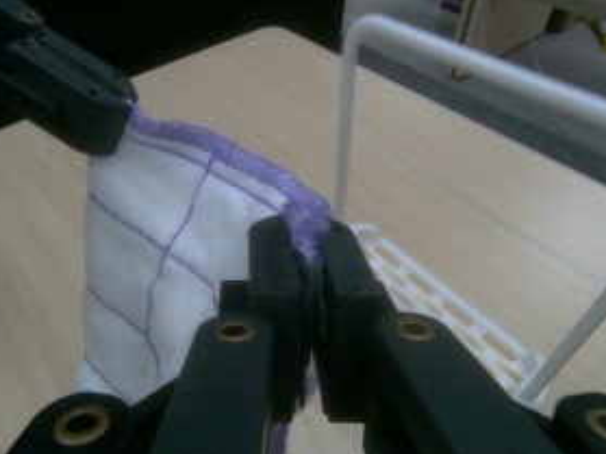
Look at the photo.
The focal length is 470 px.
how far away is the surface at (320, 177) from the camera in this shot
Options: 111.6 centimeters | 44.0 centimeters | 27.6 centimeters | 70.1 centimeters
44.0 centimeters
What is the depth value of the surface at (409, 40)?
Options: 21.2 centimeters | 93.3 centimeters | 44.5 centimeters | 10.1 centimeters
21.2 centimeters
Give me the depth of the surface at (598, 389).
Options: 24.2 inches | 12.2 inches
12.2 inches
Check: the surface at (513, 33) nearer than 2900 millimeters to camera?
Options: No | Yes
Yes
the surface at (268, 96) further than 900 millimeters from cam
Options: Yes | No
No
